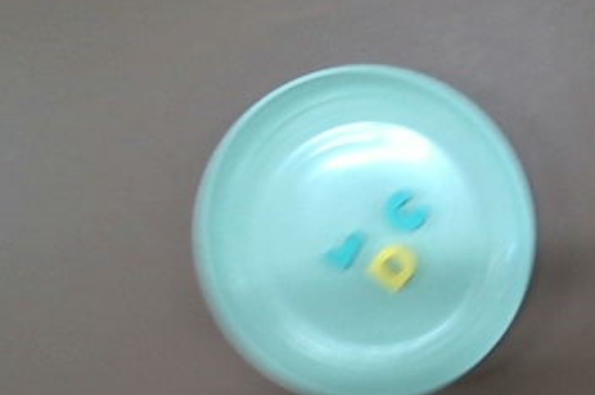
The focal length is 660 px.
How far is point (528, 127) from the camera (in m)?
0.38
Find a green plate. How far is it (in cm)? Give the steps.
Position in the image: (364, 216)
Endpoints: (193, 235), (533, 235)
Span in pixels = 533 - 193 = 340 px
True span ≈ 19.5 cm
Depth = focal length × true span / span in pixels = 660 × 19.5 / 340 = 37.9 cm
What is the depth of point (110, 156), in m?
0.40
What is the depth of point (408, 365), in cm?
39.7
